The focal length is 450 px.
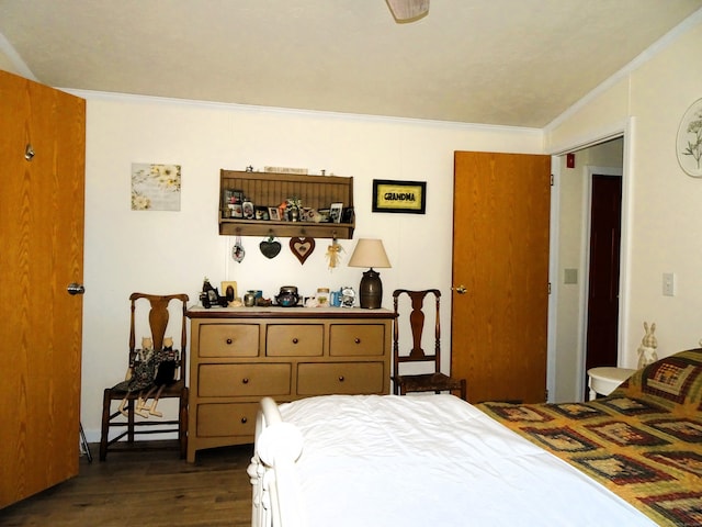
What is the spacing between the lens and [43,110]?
2301mm

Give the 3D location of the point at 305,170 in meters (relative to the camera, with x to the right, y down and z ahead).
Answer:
(-0.34, -0.68, 3.33)

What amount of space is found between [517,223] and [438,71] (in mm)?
1323

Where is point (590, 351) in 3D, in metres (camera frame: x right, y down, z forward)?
(2.01, 0.74, 3.79)

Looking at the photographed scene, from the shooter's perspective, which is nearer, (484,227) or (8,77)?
(8,77)

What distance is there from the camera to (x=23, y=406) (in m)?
2.21

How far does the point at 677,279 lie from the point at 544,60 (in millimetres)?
1459

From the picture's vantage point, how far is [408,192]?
348 centimetres

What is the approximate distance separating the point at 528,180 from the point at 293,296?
200 centimetres

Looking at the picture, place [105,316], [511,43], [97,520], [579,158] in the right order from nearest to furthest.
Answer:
[97,520], [511,43], [105,316], [579,158]

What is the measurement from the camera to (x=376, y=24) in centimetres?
237

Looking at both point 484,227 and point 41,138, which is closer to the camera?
point 41,138

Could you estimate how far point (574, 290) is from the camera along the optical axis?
146 inches

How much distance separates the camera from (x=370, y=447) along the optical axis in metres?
1.20

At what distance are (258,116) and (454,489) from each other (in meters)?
2.91

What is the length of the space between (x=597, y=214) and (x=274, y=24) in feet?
9.85

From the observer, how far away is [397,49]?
102 inches

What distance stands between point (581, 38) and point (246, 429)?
2995 mm

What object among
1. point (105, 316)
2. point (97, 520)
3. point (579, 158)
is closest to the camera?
point (97, 520)

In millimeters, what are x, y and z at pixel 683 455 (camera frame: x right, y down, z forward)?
(939, 540, 1275)

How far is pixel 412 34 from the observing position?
2443mm

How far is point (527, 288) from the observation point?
349cm

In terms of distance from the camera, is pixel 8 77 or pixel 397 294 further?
pixel 397 294
